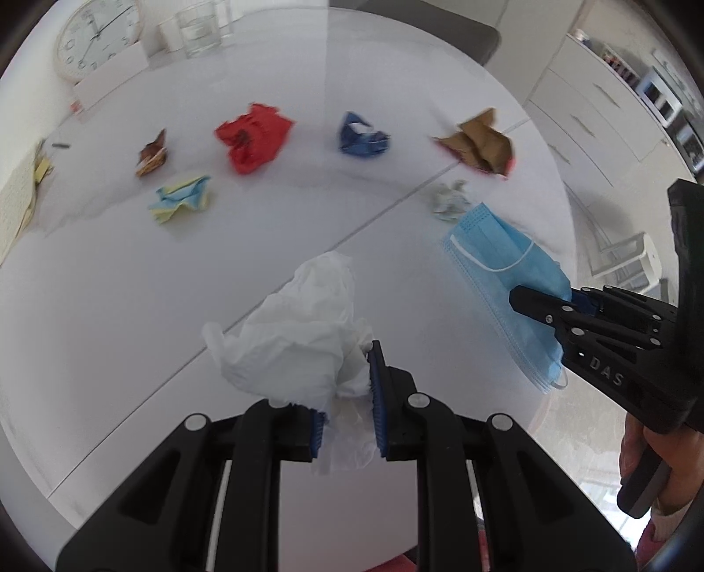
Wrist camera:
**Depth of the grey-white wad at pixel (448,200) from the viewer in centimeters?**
22.1 cm

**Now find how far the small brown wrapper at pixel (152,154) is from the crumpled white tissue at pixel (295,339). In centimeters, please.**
30.7 cm

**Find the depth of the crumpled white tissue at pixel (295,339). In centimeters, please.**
8.3 cm

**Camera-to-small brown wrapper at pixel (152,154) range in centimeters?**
22.7 cm

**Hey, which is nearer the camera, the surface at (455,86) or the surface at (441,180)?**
the surface at (441,180)

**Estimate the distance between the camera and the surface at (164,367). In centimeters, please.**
17.5 cm

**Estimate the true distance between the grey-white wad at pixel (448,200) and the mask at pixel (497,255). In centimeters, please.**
8.1 cm

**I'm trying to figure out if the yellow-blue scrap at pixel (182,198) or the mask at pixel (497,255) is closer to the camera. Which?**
the mask

